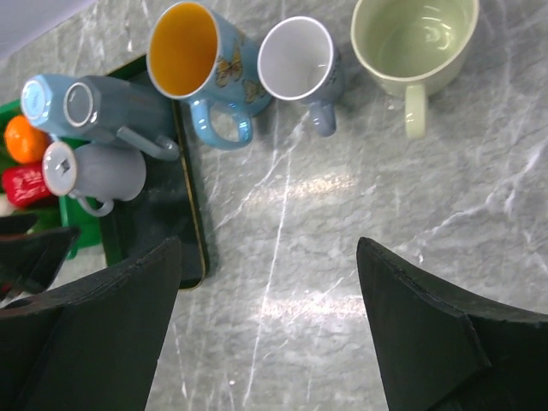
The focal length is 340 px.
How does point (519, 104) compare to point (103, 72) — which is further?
point (103, 72)

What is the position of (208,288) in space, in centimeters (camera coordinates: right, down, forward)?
(-9.5, 11.2, 44.7)

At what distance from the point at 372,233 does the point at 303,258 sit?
0.277 ft

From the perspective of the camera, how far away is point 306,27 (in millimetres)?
281

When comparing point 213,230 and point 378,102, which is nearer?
point 378,102

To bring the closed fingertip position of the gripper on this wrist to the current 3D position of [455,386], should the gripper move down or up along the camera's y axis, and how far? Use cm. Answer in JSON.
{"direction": "down", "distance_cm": 1.9}

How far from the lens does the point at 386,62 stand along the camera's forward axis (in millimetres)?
331

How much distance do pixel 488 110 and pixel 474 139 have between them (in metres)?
0.027

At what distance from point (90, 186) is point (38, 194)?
0.154 metres

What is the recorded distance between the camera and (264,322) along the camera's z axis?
1.355ft

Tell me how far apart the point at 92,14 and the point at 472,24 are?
21.02 inches

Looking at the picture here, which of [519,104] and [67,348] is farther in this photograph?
[519,104]

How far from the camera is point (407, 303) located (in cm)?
9.0

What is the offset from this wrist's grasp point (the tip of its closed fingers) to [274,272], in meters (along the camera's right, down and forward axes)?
(-0.002, 0.064, 0.254)

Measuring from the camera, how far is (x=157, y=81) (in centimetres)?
31.3

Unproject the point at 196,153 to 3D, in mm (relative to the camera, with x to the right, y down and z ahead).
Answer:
(-110, -66, 442)

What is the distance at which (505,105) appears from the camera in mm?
294

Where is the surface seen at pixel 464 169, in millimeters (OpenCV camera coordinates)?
(171, -32, 311)

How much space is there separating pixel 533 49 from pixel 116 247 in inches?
21.76

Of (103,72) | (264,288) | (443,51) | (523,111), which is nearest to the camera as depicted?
(523,111)

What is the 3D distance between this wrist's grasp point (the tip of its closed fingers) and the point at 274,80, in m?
0.199

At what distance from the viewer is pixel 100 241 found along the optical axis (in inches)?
20.63

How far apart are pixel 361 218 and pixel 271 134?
0.142m

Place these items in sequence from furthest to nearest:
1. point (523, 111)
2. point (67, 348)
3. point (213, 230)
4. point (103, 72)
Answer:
point (103, 72) > point (213, 230) > point (523, 111) > point (67, 348)

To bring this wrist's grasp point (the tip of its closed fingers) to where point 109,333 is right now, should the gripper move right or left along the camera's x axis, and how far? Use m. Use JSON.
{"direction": "left", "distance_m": 0.040}

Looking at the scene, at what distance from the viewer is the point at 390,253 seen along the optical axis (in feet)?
0.395

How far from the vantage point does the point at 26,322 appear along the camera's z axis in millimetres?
60
